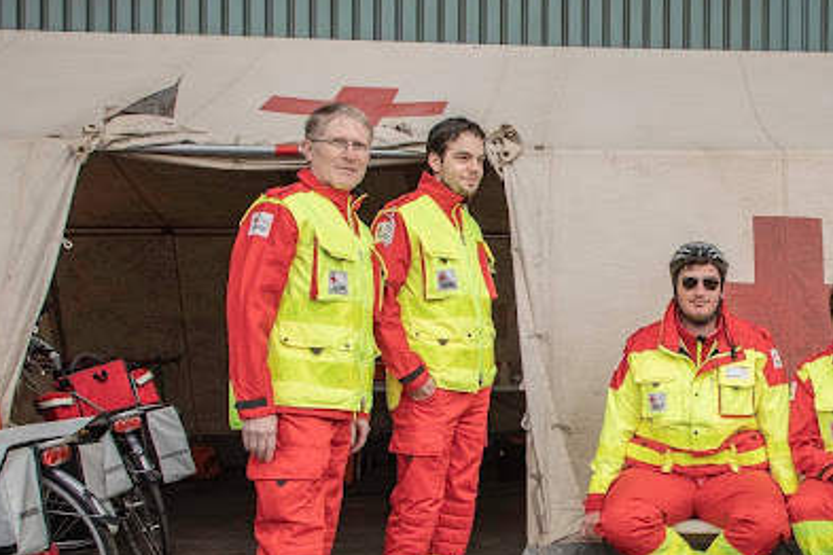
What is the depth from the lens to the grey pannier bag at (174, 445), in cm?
459.4
